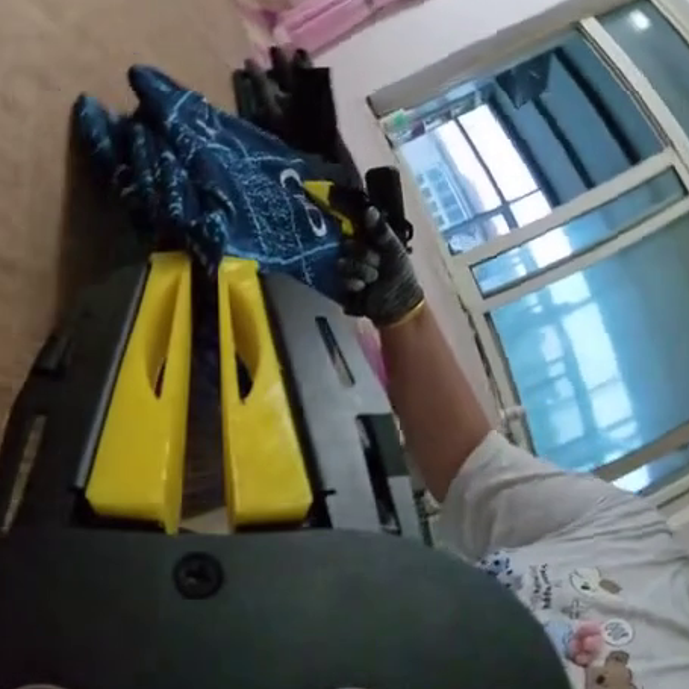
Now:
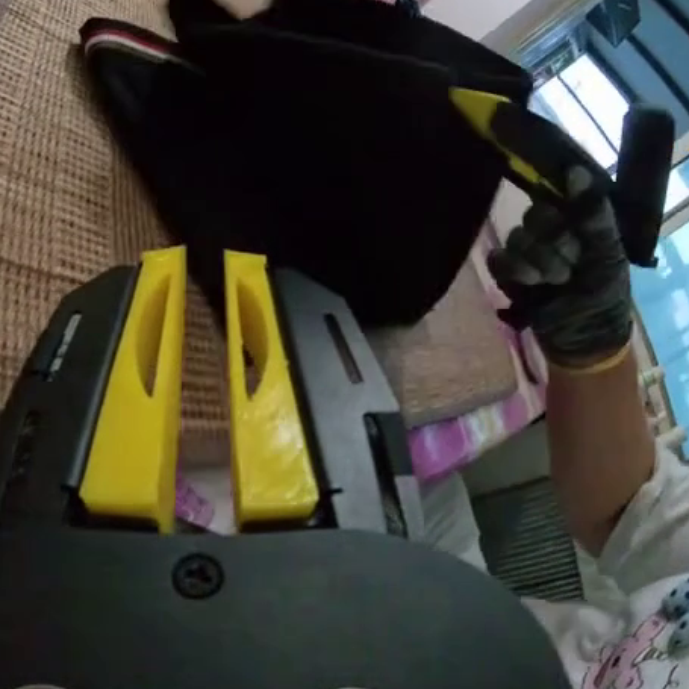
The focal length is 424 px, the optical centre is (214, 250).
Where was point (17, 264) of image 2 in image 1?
out of view
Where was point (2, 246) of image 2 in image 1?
out of view
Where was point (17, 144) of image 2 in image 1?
out of view
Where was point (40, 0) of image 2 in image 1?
out of view
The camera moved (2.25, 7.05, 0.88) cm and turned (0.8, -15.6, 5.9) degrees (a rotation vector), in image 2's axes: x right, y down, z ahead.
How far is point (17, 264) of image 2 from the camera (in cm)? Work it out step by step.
In image 1: out of view, so can't triangulate
Depth by eye ≈ 20.1 cm
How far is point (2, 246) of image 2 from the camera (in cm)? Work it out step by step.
In image 1: out of view, so can't triangulate
Depth by eye ≈ 20.0 cm
